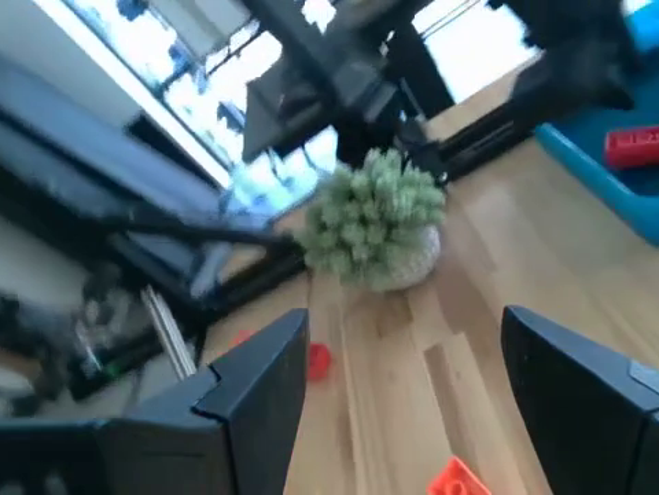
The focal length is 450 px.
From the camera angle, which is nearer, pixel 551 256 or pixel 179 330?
pixel 551 256

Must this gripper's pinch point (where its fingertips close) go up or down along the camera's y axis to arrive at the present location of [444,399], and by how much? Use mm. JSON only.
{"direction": "down", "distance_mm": 111}

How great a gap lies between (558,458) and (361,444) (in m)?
0.344

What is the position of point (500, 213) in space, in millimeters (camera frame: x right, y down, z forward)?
(190, -37, 481)

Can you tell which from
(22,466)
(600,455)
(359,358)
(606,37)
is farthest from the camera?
(359,358)

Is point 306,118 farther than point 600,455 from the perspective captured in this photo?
Yes

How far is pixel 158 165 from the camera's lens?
9.711 ft

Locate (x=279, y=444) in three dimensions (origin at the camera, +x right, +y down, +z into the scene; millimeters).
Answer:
(-9, 36, 83)

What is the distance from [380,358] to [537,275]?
0.561 ft

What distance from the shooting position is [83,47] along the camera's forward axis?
2.648 m

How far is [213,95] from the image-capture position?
2.993 metres

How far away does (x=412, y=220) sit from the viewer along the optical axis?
0.420 metres

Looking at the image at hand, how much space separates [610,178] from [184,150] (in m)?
3.066

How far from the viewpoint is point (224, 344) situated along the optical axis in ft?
2.097

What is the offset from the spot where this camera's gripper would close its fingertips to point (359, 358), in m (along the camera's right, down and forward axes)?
(0.012, 0.097, 0.358)

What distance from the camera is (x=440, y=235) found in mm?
516

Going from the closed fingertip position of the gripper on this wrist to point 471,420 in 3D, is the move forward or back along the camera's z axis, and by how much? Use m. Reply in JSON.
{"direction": "forward", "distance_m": 0.239}

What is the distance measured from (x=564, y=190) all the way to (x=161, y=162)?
115.89 inches

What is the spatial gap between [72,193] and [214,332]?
0.863 feet

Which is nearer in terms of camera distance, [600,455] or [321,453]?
[600,455]

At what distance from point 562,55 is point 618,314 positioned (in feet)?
0.641

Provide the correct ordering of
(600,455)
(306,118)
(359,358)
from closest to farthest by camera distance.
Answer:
(600,455), (359,358), (306,118)

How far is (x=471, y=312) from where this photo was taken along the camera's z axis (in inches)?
16.39

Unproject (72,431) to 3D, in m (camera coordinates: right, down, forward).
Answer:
(-0.021, 0.015, 0.038)

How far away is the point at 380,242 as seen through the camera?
421 millimetres

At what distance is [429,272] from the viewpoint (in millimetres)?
474

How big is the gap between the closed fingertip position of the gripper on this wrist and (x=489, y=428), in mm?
274
